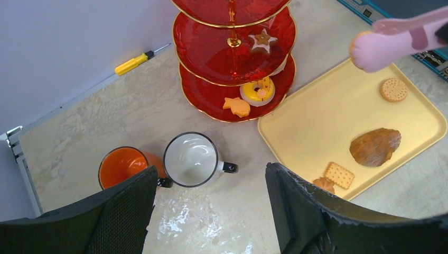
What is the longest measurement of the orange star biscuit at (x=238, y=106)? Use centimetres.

Best guess, 5.7 cm.

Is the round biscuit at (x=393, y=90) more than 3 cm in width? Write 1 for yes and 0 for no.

1

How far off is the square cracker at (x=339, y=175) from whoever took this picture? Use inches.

Roughly 16.4 in.

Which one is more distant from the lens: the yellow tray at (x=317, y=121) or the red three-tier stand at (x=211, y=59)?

It's the yellow tray.

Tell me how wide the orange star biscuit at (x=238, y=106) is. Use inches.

Around 1.4 in, I'd say.

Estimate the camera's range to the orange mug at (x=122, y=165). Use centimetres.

Around 43.0 cm.

